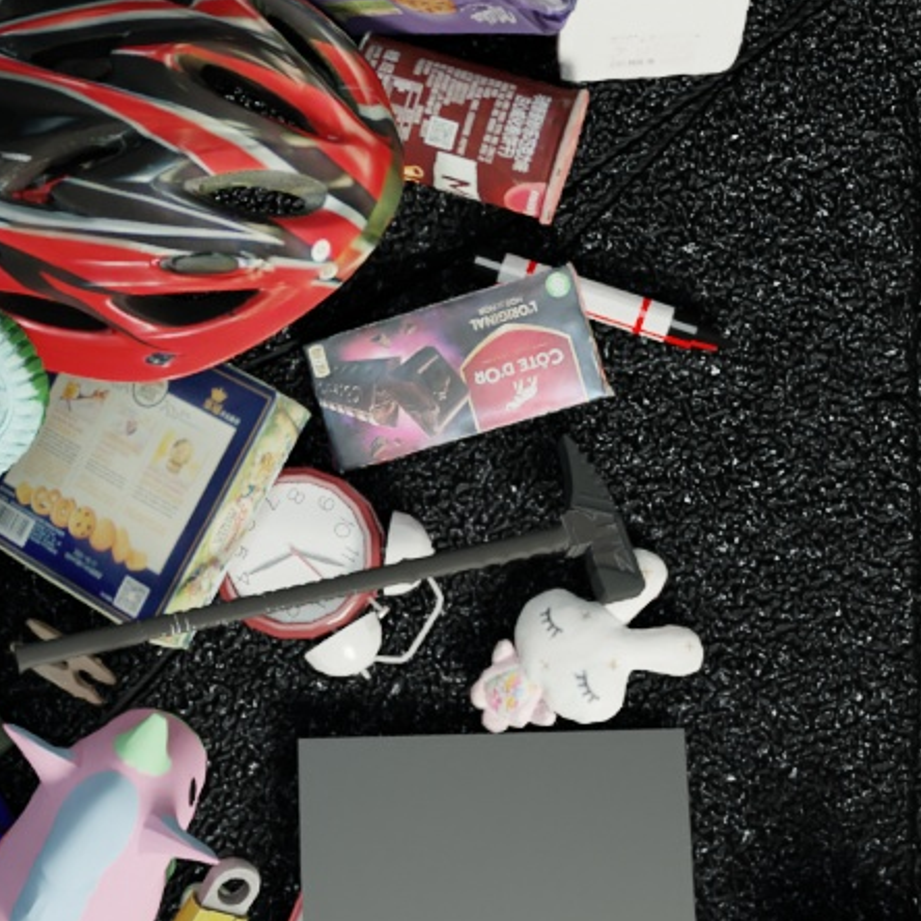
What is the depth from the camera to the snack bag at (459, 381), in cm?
102.1
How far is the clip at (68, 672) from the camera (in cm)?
104.7
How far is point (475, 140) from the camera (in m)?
0.967
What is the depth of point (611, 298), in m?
1.011
